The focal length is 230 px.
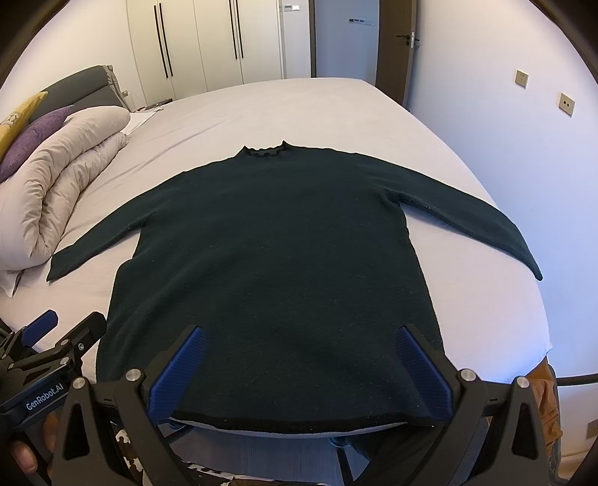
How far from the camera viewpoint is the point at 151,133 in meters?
0.845

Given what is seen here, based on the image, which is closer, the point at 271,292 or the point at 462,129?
the point at 271,292

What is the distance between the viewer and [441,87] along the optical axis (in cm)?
137.9

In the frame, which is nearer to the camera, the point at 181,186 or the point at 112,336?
the point at 112,336

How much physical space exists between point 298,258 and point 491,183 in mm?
1582

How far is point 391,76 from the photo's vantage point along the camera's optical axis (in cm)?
209.4

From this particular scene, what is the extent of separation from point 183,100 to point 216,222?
1.591m

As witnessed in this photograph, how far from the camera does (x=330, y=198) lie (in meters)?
0.370

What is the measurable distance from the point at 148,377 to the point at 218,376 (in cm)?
17.0

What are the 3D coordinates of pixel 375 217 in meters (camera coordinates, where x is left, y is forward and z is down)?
(-0.117, 0.333, -0.040)

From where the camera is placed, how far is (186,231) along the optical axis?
0.354m

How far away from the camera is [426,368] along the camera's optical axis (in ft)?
0.233

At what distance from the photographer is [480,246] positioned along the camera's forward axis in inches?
11.46

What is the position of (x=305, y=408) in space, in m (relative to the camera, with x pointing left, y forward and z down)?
(-0.006, 0.174, 0.156)

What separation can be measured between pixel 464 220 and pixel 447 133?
1774 mm

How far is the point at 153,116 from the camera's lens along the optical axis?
3.701 ft

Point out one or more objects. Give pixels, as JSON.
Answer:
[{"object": "wall", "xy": [525, 149]}]

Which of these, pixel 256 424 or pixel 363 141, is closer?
pixel 256 424
